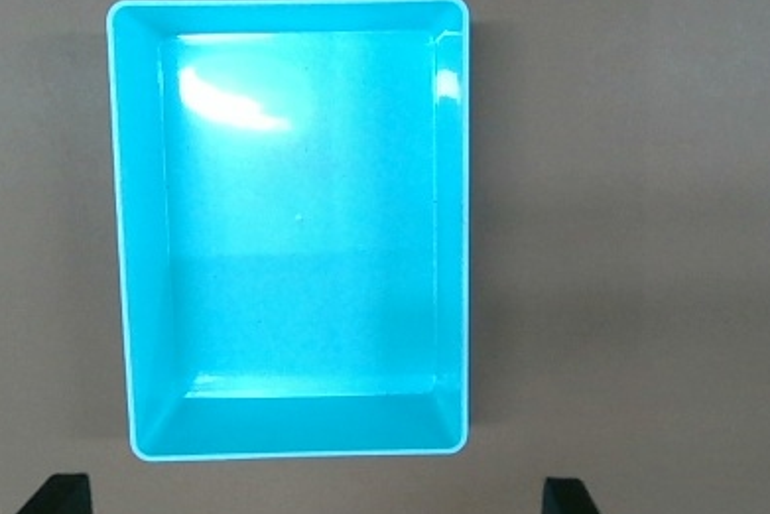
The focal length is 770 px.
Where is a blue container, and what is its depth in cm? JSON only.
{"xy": [302, 227], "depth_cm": 62.6}
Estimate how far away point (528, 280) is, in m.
0.638
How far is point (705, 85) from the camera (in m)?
0.622
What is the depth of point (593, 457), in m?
0.661
